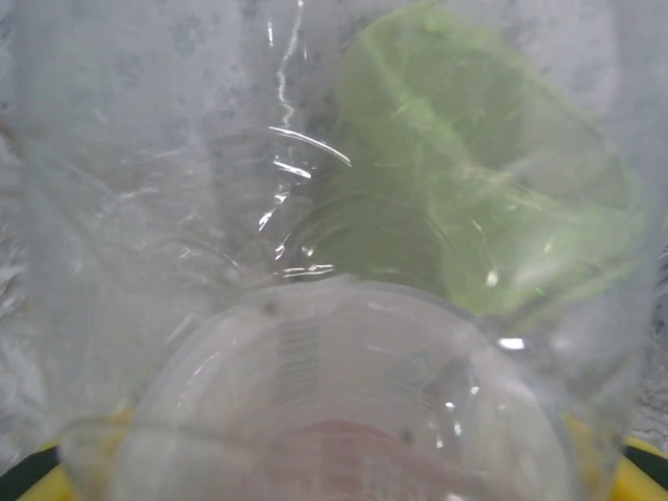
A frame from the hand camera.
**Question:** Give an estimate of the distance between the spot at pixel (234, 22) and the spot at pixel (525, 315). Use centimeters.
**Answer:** 40.8

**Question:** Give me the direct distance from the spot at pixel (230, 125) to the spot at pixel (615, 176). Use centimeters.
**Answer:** 31.4

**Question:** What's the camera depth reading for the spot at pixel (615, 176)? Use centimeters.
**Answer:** 33.7

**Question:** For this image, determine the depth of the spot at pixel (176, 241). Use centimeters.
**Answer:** 28.8

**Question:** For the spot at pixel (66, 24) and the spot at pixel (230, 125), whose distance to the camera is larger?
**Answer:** spot at pixel (66, 24)

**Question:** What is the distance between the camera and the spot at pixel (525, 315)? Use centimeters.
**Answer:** 30.5

